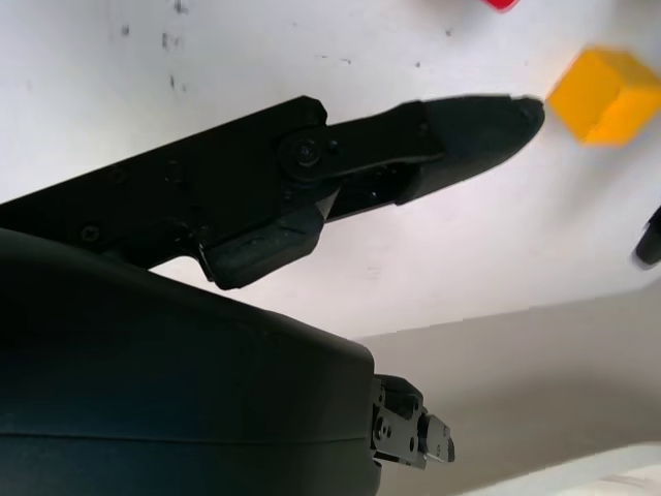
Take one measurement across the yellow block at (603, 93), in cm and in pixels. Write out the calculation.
Real span ≈ 6.8 cm
Opposite edges: (573, 63), (639, 130)
Apparent span = √((639 - 573)² + (130 - 63)²) = 94 px
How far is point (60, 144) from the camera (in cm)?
25.2
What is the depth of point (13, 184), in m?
0.27
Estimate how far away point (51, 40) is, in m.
0.20
